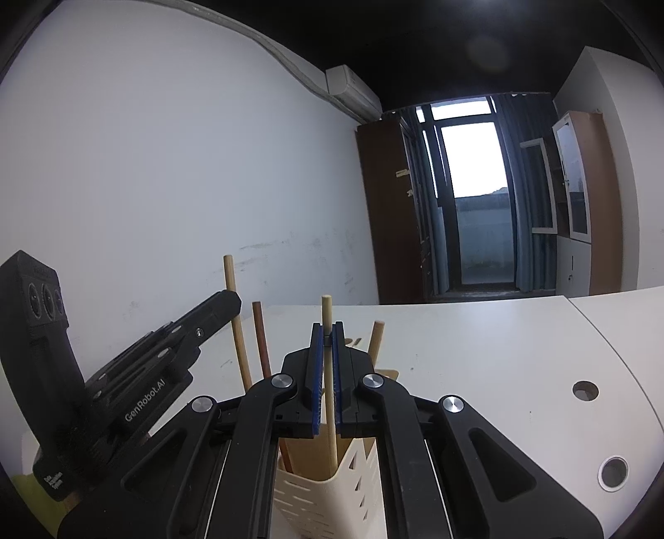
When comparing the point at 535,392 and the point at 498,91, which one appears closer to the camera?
the point at 535,392

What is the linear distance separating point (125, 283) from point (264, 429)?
0.829 metres

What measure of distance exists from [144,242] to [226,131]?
63.0cm

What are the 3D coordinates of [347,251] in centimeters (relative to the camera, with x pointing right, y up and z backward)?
(11.2, 16.0, -189.0)

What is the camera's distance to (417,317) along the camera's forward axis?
0.730 metres

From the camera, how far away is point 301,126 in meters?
1.453

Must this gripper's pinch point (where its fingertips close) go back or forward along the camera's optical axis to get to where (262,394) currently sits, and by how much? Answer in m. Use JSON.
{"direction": "back", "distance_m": 0.059}

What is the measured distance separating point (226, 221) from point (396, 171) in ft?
5.357

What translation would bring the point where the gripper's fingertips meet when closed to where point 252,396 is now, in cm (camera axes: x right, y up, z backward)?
(-2.6, -0.2, 5.9)

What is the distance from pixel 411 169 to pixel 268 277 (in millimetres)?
1698

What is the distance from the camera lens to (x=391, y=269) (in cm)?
231.2

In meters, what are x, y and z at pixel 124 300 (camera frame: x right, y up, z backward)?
(-0.646, -0.086, -0.590)

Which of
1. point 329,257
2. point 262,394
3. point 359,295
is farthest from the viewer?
point 359,295

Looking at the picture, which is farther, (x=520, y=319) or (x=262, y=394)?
(x=520, y=319)

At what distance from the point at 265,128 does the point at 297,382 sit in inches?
54.94

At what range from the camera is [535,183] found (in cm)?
206.9

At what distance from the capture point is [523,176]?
2.152 meters

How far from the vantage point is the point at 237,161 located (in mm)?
1018

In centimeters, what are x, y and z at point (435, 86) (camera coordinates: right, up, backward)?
(119.5, 215.8, -219.0)

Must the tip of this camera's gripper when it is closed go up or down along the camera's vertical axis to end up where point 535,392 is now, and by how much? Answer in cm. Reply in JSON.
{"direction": "down", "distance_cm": 16.6}

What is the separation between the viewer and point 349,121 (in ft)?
6.953

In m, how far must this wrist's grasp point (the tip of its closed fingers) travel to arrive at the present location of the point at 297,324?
0.743

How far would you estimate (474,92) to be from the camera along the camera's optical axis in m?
2.138

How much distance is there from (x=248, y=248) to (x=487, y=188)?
289.4 centimetres

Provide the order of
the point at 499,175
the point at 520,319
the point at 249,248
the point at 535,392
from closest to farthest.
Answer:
the point at 535,392, the point at 520,319, the point at 249,248, the point at 499,175

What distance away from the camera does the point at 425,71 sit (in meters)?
1.942

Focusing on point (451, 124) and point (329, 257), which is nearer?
point (329, 257)
